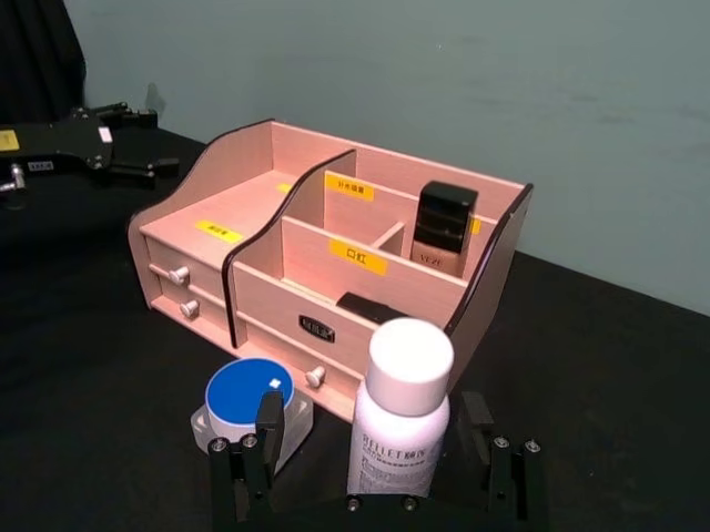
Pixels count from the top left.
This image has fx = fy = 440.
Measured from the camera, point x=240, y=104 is 71.3 centimeters away.
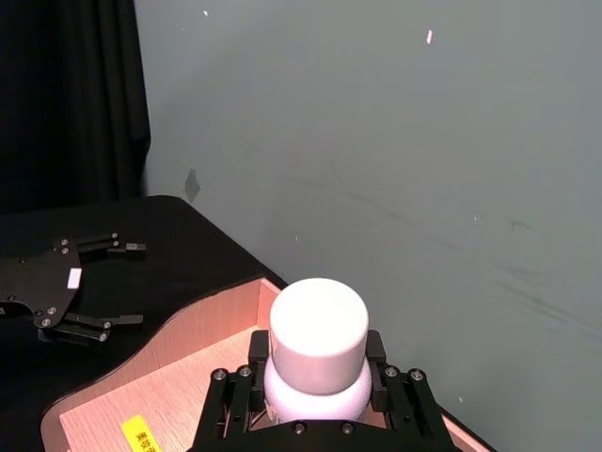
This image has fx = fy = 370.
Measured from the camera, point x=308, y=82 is 48.1 centimeters away.
